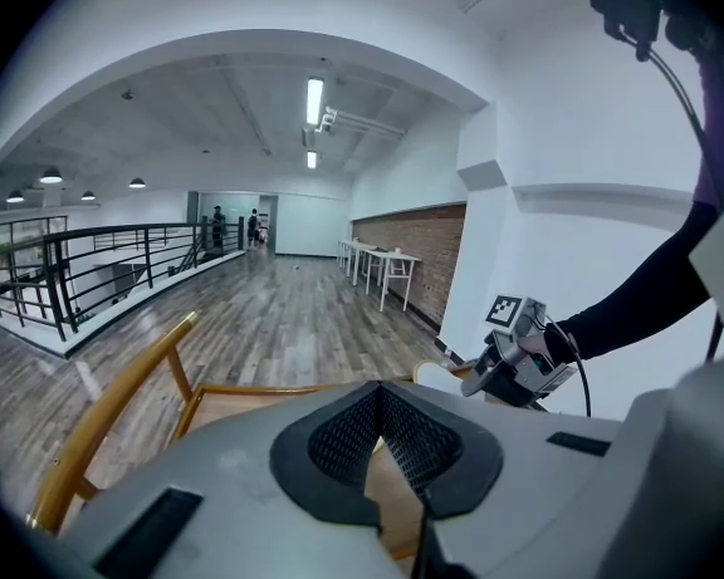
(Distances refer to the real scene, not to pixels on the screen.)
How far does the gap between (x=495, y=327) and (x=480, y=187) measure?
1502mm

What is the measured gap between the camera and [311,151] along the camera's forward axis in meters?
3.79

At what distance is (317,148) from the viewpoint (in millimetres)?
4120

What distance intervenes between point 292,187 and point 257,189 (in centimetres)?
96.8

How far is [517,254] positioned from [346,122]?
9.816 ft

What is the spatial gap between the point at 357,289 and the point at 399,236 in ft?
3.81

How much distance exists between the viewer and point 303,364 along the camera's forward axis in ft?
4.43

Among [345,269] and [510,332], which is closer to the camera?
[510,332]

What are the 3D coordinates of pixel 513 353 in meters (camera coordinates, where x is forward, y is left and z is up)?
(0.207, -0.205, -0.088)

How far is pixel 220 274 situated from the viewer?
3.33 m

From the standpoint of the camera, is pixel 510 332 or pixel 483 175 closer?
pixel 510 332

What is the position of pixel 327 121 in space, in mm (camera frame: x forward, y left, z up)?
(2411, 588, 2635)

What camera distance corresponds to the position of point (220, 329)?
161.1cm

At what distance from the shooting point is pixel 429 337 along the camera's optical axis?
75.74 inches

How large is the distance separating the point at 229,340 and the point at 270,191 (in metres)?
4.71

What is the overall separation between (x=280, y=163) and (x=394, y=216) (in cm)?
380.4

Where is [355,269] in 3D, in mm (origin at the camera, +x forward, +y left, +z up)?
(3491, 129, 370)

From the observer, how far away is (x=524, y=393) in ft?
0.67

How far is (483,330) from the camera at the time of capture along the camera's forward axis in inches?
50.51

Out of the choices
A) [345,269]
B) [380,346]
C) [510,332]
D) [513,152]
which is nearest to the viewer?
[510,332]

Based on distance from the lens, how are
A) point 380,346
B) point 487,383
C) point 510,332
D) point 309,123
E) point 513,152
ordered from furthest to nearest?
point 309,123, point 380,346, point 513,152, point 487,383, point 510,332

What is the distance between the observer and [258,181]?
4.51 meters

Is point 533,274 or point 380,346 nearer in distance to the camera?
point 533,274
